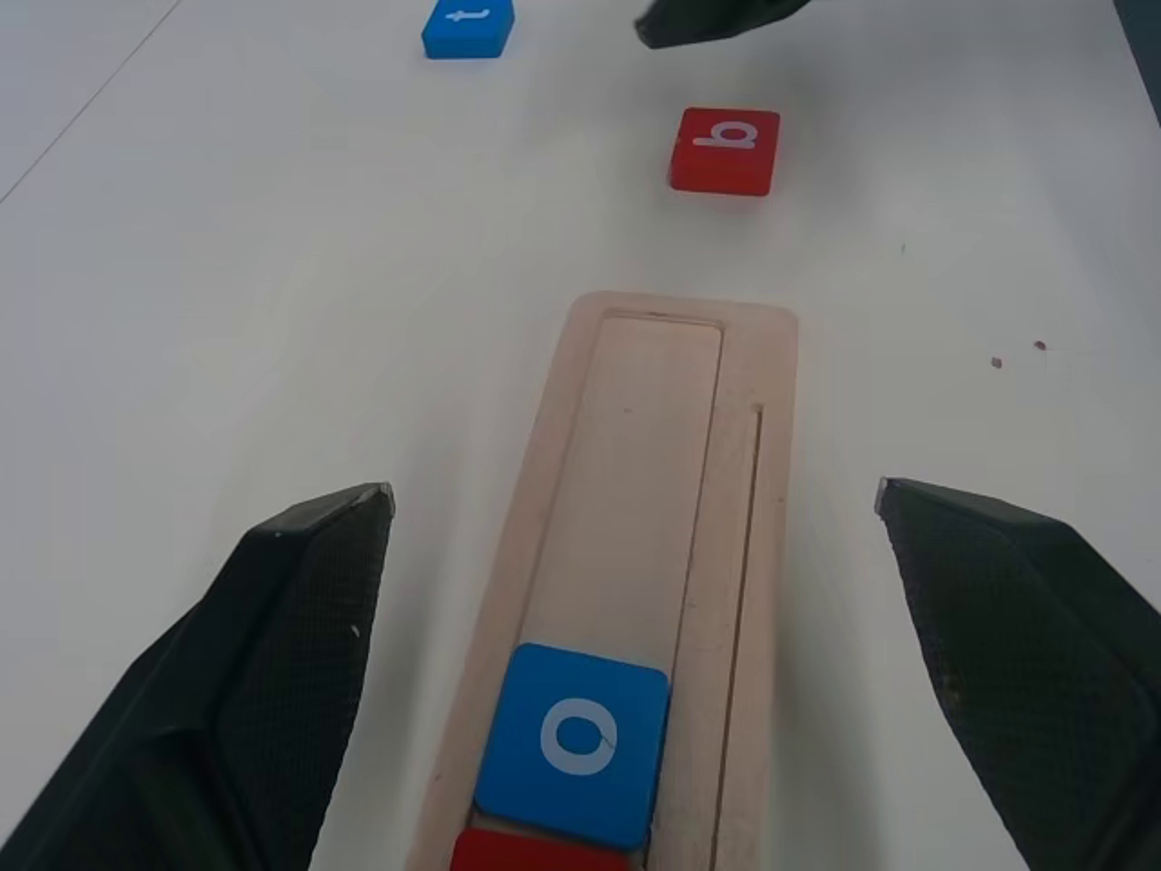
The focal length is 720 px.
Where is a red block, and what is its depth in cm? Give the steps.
Location: (722, 153)
Endpoints: (675, 146), (773, 154)
Size in pixels = √((773 - 675)² + (154 - 146)²) = 98 px
True size ≈ 3.0 cm
Depth = focal length · true size / size in pixels = 720 · 3.0 / 98 = 22.0 cm
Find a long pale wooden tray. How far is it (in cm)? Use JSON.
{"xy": [639, 554], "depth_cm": 13.8}
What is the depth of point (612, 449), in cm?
15.4
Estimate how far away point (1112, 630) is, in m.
0.063
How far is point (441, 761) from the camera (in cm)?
12.0
